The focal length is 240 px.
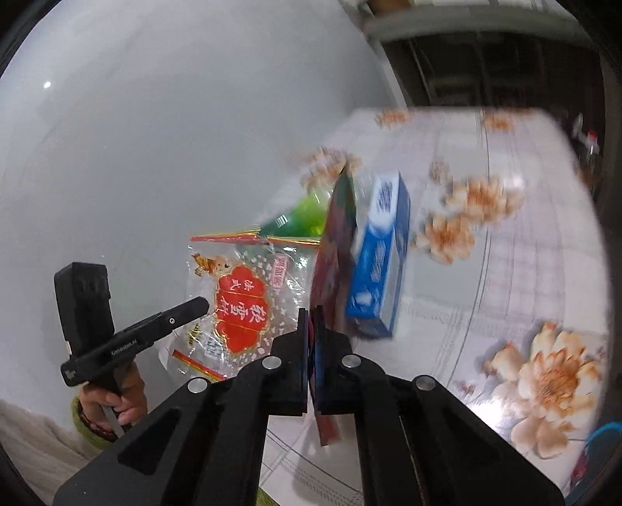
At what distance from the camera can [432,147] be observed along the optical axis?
14.03 inches

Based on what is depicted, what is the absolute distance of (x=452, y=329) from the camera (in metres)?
0.18

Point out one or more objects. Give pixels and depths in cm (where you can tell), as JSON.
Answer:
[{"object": "blue box", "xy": [382, 253], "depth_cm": 20.9}, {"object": "tablecloth", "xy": [505, 292], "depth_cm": 16.5}, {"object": "wrapper", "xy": [240, 300]}, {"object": "flat red packet", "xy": [334, 253]}]

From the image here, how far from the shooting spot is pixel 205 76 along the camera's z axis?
0.33 metres

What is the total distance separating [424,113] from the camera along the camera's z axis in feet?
1.51

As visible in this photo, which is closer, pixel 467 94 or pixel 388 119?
pixel 388 119

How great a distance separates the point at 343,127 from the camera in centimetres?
55.5

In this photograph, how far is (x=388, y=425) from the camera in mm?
48

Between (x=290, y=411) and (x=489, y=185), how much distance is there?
0.34 meters

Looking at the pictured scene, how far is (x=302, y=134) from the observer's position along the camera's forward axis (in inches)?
21.02

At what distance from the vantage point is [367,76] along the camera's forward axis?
2.319 feet

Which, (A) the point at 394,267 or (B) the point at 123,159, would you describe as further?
(B) the point at 123,159

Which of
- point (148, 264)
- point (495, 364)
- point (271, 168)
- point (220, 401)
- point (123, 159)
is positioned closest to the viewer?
point (220, 401)

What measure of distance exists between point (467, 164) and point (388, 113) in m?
0.34

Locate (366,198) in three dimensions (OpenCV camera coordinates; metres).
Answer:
(0.087, -0.089, 0.345)

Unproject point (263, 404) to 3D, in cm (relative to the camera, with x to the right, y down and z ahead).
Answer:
(-1.4, 4.5, 6.3)

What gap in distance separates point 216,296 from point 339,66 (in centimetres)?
78.0

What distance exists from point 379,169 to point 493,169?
0.20m
